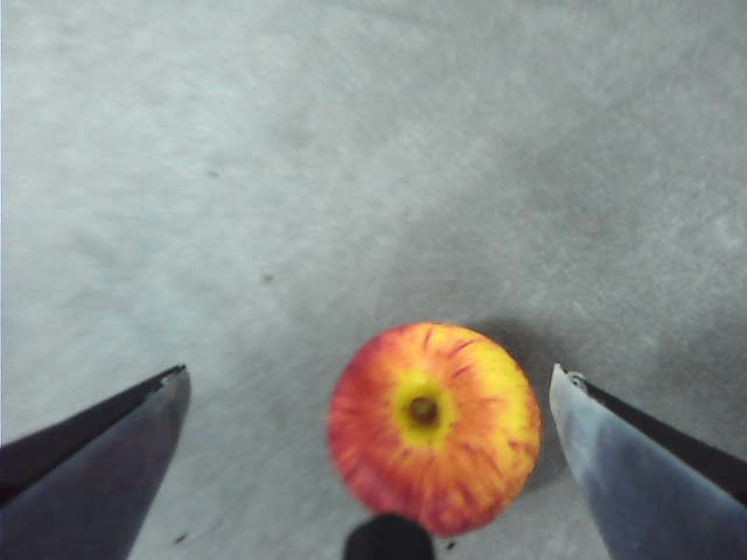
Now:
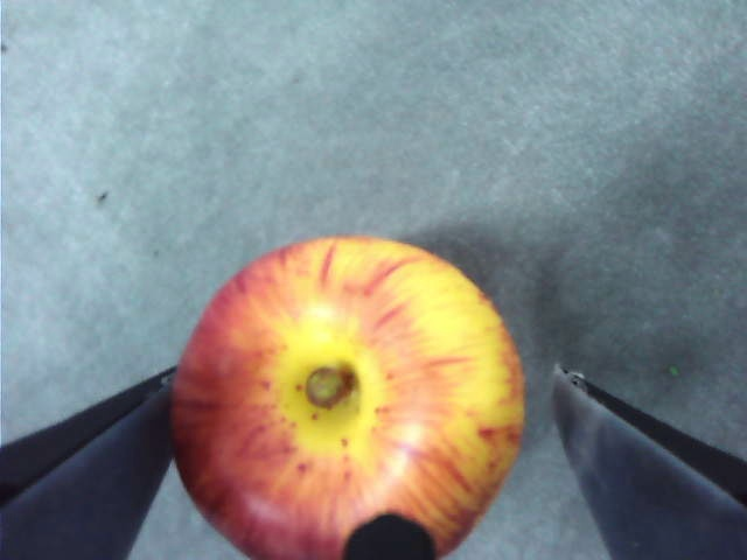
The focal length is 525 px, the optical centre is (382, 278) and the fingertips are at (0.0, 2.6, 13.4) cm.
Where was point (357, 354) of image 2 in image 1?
[441, 391]
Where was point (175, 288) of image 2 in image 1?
[310, 343]
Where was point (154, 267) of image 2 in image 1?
[298, 328]
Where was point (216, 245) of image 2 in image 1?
[341, 317]
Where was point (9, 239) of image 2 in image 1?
[202, 299]
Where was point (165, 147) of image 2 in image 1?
[314, 249]
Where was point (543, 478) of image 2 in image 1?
[555, 505]
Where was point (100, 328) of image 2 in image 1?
[257, 365]
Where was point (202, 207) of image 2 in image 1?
[334, 291]
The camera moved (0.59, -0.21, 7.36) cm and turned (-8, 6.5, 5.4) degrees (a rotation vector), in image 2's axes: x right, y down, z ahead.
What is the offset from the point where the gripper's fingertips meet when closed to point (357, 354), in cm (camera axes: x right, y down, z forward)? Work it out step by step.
In image 1: (441, 391)
Lens distortion: small
Corrected for the turn = (441, 391) rotated by (8, -6.5, -5.4) degrees = (387, 312)
Disparity in y = 312 - 354 = -42 px
Pixels from centre = 312 - 278 = 34 px
Depth = (focal length * move down - pixels from centre * move ahead) / disparity = (525 * (-0.21) - 34 * 7.36) / (-42) = (-110.25 - 250.24) / (-42) = -360.49 / (-42) = 8.6 cm
Right of the camera = (x - centre x) * depth / focal length = (357 - 382) * 8.6 / 525 = -0.4 cm
Down from the camera = (y - centre y) * depth / focal length = (354 - 278) * 8.6 / 525 = 1.2 cm
Offset = (right, down, depth) - fingertips = (-0.4, 1.2, 8.6) - (0.0, 2.6, 13.4) = (-0.4, -1.4, -4.8) cm
Is that point where the fingertips would close? no
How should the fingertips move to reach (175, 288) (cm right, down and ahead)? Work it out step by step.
In image 1: (310, 343)
Lens distortion: small
Corrected for the turn = (310, 343) rotated by (8, -6.5, -5.4) degrees = (252, 279)
Disparity in x = 252 - 175 = 77 px
Pixels from centre = 252 - 382 = -130 px
Depth = (focal length * move right - pixels from centre * move ahead) / disparity = (525 * 0.59 - (-130) * 7.36) / 77 = (309.75 - (-956.8)) / 77 = 1266.55 / 77 = 16.4 cm
Right of the camera = (x - centre x) * depth / focal length = (175 - 382) * 16.4 / 525 = -6.5 cm
Down from the camera = (y - centre y) * depth / focal length = (288 - 278) * 16.4 / 525 = 0.3 cm
Offset = (right, down, depth) - fingertips = (-6.5, 0.3, 16.4) - (0.0, 2.6, 13.4) = (-6.5, -2.3, 3.0) cm
Is that point where the fingertips would close? no
